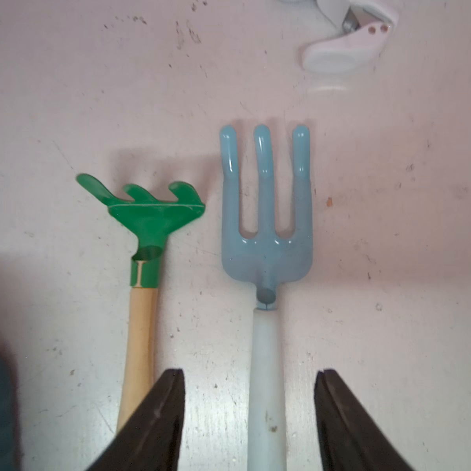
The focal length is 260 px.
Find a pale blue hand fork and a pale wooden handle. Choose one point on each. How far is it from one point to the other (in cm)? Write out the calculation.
Pale blue hand fork: at (265, 260), depth ≈ 18.1 cm
Pale wooden handle: at (143, 303), depth ≈ 17.1 cm
Gap in the image plane ≈ 8.3 cm
Depth gap = 18.1 − 17.1 = 1.0 cm
Distance = √(gap in the image plane² + depth gap²) = √(8.3² + 1.0²) = 8.4 cm
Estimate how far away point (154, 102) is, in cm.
20.2
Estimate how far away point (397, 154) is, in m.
0.195
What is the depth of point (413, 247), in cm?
18.9
